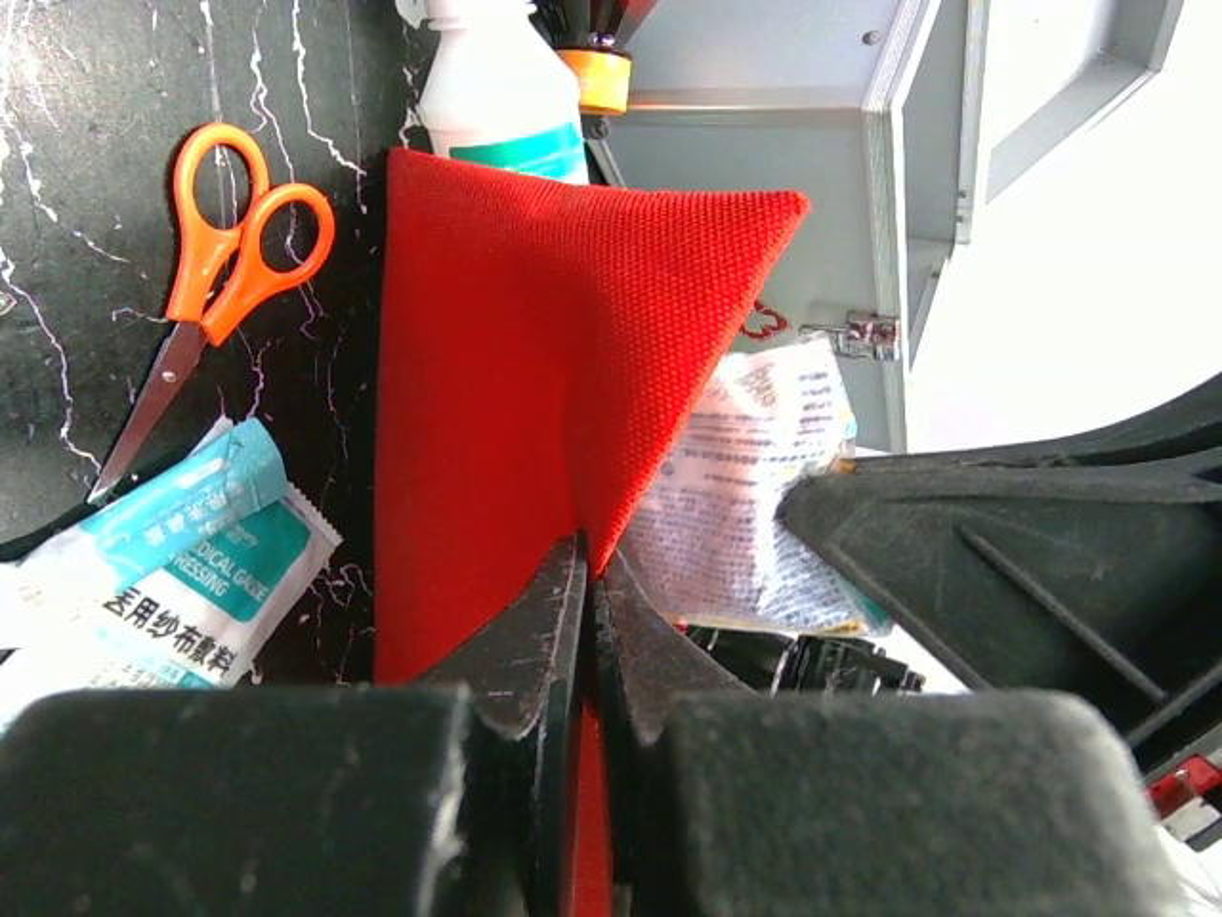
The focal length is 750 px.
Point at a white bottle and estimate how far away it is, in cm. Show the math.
Pixel: (499, 104)
Endpoints: (424, 91), (579, 91)
Apparent size = 579 - 424 = 155 px
Physical size ≈ 4.3 cm
Distance = focal length × physical size / apparent size = 750 × 4.3 / 155 = 20.8 cm
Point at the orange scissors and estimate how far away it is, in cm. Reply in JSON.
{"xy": [201, 323], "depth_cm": 17.5}
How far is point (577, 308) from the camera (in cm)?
13.6
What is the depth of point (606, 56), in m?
0.239
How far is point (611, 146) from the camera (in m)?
0.289
